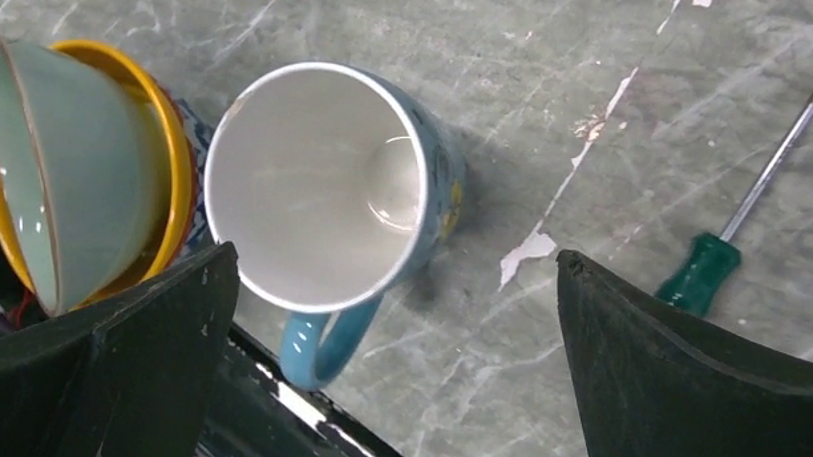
the mug at pixel 327,185 lateral side vs the fingertips:
left
the mug at pixel 327,185 approach depth from the jaw tips (cm):
9
lateral move to align with the orange bowl at pixel 177,165 (cm):
left by 9
measured fingertip distance to the green-handled screwdriver at pixel 703,270 (cm):
14
